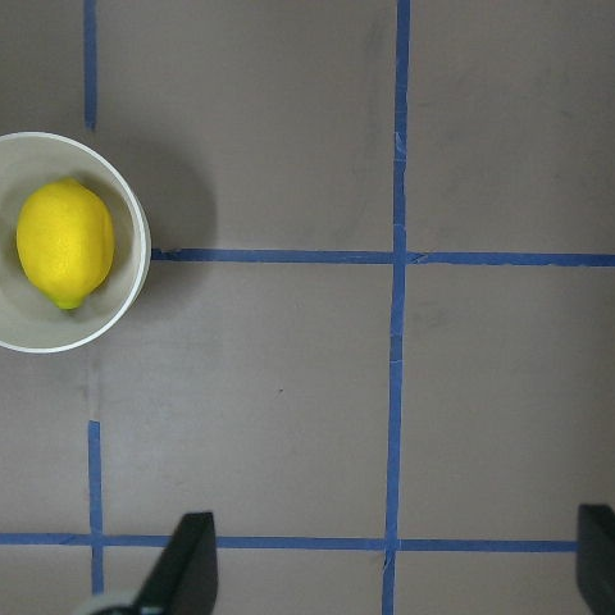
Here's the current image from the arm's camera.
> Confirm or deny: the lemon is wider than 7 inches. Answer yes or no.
No
